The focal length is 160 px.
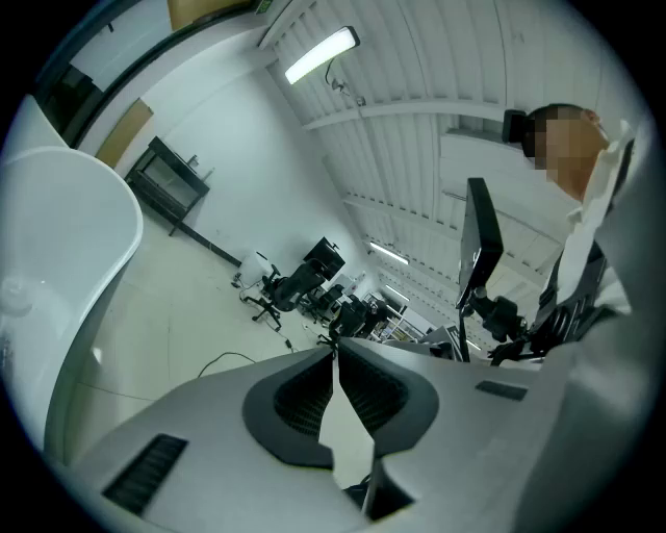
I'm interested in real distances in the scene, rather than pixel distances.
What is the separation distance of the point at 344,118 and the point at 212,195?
219.7cm

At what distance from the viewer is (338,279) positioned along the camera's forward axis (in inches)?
174.18

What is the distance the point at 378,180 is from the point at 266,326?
9.452 feet

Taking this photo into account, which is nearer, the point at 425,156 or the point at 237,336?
the point at 237,336

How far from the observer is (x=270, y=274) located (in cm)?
255.2

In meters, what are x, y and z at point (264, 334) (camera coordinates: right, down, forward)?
(-0.820, 0.842, 1.693)

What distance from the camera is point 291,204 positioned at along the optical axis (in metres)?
2.894

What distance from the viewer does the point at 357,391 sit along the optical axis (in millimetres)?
81

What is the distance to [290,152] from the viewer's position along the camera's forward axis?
2.365m

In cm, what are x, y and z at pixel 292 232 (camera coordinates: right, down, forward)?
(-86.1, -66.7, 322.3)

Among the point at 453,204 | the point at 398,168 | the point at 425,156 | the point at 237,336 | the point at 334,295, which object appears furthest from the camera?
the point at 334,295

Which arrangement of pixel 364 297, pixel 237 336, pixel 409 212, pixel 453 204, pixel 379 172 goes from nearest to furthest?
pixel 237 336 < pixel 453 204 < pixel 379 172 < pixel 409 212 < pixel 364 297

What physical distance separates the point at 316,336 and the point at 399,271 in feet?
11.221

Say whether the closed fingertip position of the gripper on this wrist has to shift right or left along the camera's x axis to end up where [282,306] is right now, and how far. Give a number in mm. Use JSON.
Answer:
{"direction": "left", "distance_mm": 648}

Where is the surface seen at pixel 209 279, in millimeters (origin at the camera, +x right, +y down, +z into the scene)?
(-1554, 193, 1668)

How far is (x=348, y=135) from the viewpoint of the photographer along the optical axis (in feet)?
6.734

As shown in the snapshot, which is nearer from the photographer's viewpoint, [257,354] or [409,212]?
[257,354]

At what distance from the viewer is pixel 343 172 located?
117.05 inches

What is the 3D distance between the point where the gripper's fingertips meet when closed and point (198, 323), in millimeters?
1517

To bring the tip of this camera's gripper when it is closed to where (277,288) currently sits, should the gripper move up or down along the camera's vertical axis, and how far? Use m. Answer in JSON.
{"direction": "down", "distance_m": 0.250}

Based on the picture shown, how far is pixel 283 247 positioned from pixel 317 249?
74.0cm

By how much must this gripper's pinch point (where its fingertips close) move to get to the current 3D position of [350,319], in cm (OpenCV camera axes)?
(27.2, 88.4, 247.5)

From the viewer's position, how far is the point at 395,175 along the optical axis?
2122 mm

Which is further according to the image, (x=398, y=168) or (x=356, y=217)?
(x=356, y=217)

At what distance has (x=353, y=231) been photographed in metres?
4.428

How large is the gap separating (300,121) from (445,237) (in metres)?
3.127

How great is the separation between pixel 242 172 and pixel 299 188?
1.077m
